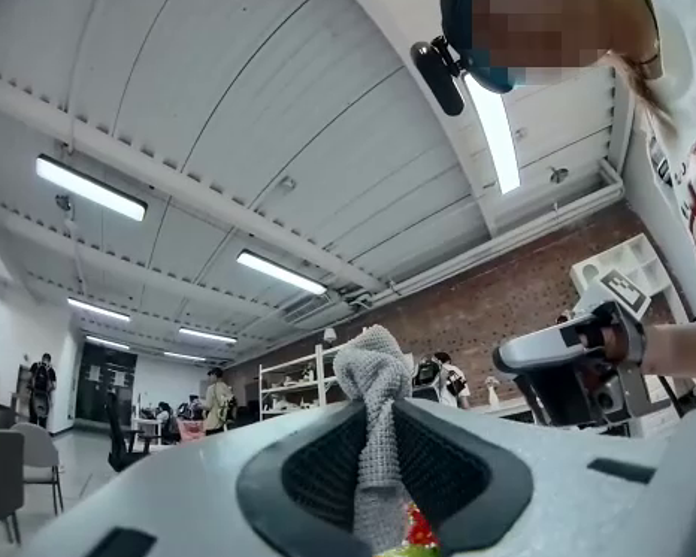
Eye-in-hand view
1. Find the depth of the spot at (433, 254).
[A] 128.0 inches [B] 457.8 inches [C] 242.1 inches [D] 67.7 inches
A
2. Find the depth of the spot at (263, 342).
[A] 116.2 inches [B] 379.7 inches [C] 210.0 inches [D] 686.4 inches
C
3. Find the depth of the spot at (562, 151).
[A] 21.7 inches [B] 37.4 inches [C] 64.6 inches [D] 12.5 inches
C
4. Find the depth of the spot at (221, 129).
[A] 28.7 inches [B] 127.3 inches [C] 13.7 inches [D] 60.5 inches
D
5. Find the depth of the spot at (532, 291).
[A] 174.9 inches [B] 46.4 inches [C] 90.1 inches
C
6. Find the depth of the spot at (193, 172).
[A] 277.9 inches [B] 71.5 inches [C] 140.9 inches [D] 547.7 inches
B
